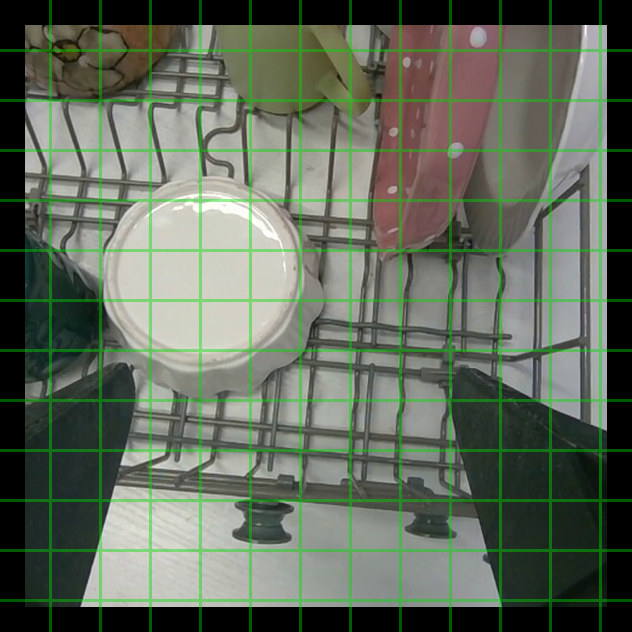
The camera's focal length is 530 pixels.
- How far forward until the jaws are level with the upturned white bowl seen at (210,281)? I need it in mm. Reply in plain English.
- Something like 127 millimeters.
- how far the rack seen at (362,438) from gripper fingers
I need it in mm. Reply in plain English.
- 199 millimeters away.
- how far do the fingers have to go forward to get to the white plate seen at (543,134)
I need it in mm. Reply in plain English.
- I'd say 133 millimeters.
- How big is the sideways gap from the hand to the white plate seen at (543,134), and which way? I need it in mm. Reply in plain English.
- Around 113 millimeters to the right.
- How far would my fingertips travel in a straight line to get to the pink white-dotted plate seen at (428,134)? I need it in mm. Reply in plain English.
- Approximately 115 millimeters.
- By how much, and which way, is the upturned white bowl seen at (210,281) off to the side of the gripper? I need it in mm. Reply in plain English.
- Around 49 millimeters to the left.
